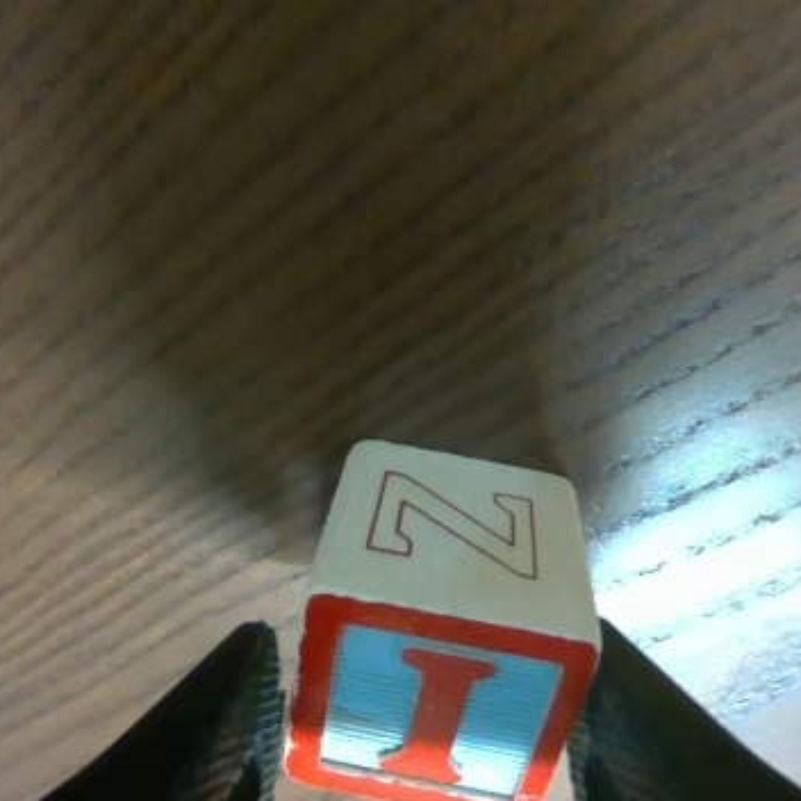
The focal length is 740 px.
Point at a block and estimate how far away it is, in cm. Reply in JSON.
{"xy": [449, 645], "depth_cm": 7.2}
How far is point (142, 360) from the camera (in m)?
0.098
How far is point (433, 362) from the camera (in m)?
0.094
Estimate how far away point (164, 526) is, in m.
0.110
